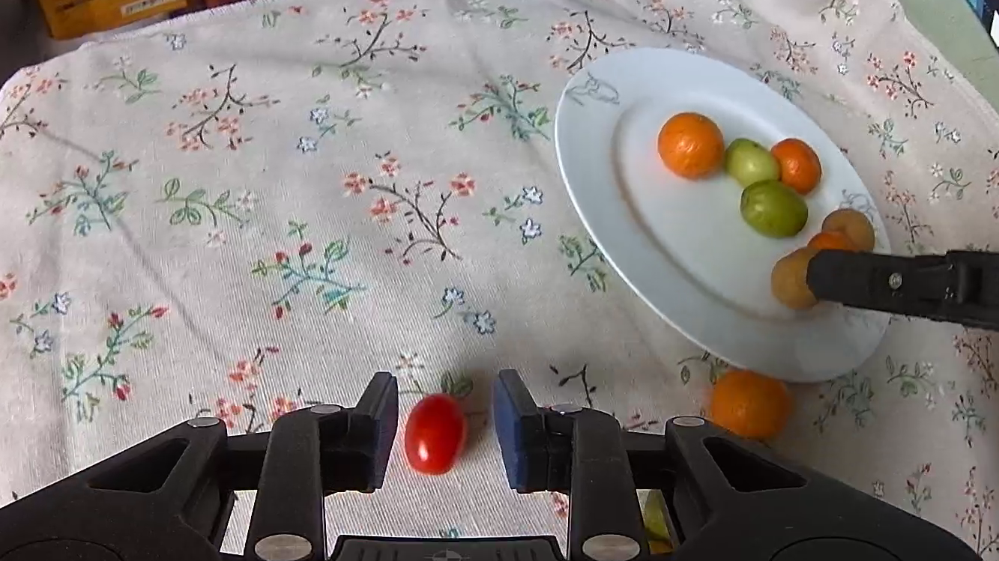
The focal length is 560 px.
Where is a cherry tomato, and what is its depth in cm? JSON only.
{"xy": [435, 432], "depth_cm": 16.6}
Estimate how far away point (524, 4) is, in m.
0.31
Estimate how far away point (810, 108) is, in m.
0.31
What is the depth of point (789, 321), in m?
0.21
